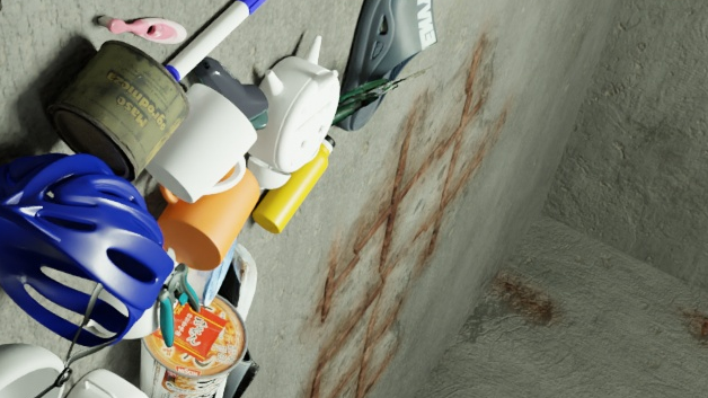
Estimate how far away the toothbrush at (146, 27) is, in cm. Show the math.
Edge pixels: (94, 18), (187, 35)
Physical size across the line of sight ≈ 8.0 cm
Size in the image = √((187 − 94)² + (35 − 18)²) = 95 px
Focal length ≈ 1030 px
Distance from the camera = focal length × physical size ÷ size in the image = 1030 × 8.0 ÷ 95 = 86.7 cm
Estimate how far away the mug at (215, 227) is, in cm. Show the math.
Edge pixels: (159, 190), (260, 190)
Physical size across the line of sight ≈ 10.3 cm
Size in the image = 260 − 159 = 101 px
Distance from the camera = focal length × physical size ÷ size in the image = 1030 × 10.3 ÷ 101 = 105.0 cm
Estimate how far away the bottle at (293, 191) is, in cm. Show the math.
Edge pixels: (330, 136), (264, 229)
Physical size across the line of sight ≈ 14.5 cm
Size in the image = √((330 − 264)² + (229 − 136)²) = 114 px
Distance from the camera = focal length × physical size ÷ size in the image = 1030 × 14.5 ÷ 114 = 131.0 cm
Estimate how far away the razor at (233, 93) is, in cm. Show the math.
Edge pixels: (194, 68), (268, 121)
Physical size across the line of sight ≈ 9.2 cm
Size in the image = √((268 − 194)² + (121 − 68)²) = 91 px
Distance from the camera = focal length × physical size ÷ size in the image = 1030 × 9.2 ÷ 91 = 104.1 cm
